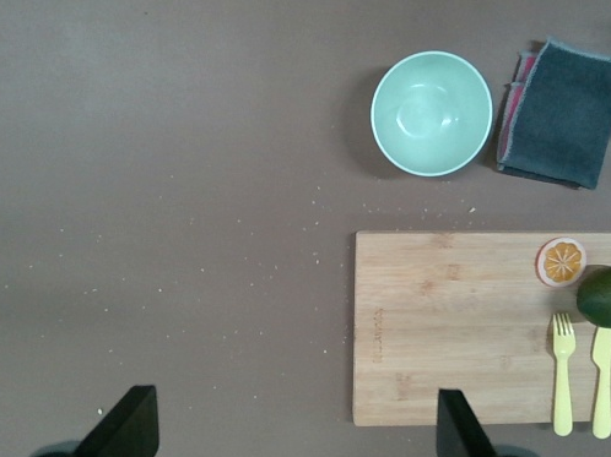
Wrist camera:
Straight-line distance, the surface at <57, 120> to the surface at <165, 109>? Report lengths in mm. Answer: 116 millimeters
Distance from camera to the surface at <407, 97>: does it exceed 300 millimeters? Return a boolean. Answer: true
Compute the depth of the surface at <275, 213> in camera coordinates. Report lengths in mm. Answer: 532 millimeters
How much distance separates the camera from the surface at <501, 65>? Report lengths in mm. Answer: 494 millimeters
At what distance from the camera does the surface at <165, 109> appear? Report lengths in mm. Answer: 514 millimeters
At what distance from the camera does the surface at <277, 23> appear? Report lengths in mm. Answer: 494 millimeters
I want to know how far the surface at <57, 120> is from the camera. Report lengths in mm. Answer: 519 millimeters
